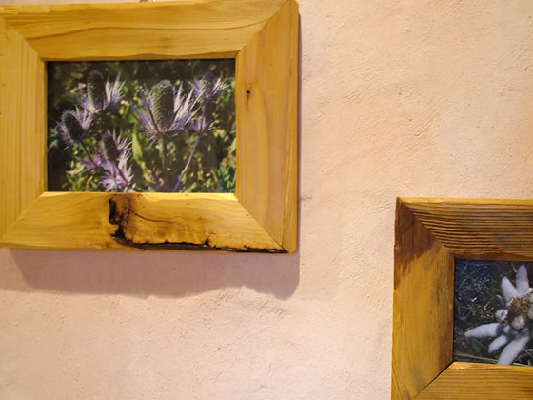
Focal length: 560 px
Question: What's the depth to the weathered wood frame at column 148, row 41 in cm?
Answer: 45.7cm

Question: In this photo, does the point at column 402, row 233 lie less than 20cm from the point the shot was taken from?
Answer: no

Question: What's the camera's distance to the glass over photo at column 142, row 126 in cm?
Answer: 46.4cm

Question: what's the real distance the point at column 158, row 189 to the weathered wood frame at column 148, row 41
Answer in cm.
Answer: 12.1cm

Question: Depth to the point at column 158, row 189, please. Answer in cm.
Answer: 46.3cm

Question: In this picture, how far from the camera is the point at column 465, row 164 in cm?
Answer: 44.9cm

